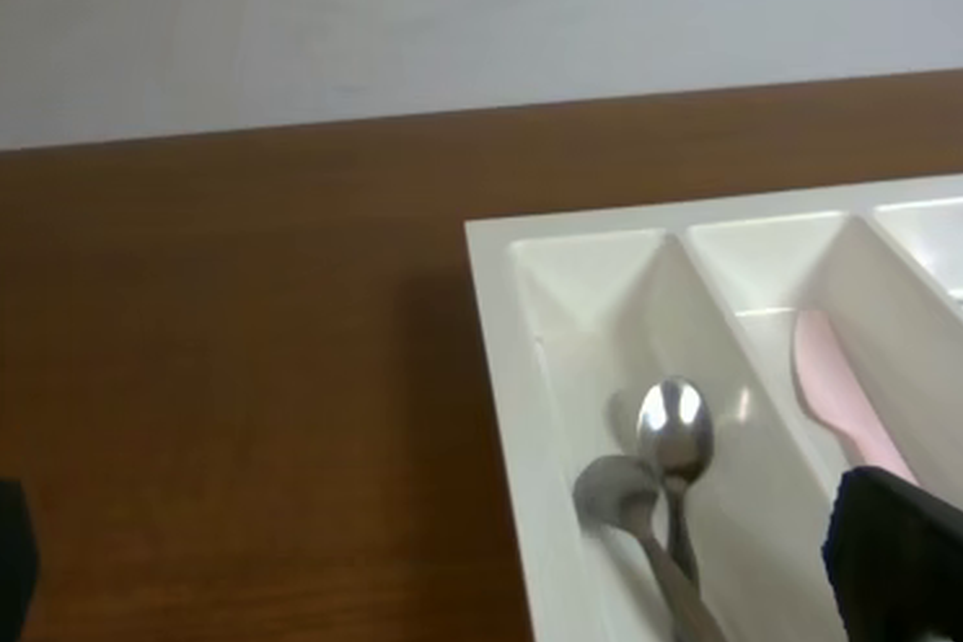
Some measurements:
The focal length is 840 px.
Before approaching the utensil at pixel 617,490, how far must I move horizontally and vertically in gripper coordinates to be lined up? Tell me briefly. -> You'd move 65 mm to the right and 149 mm down.
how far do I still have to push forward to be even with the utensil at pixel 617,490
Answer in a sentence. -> Along the tool axis, the utensil at pixel 617,490 sits beyond the tool tip by 159 mm.
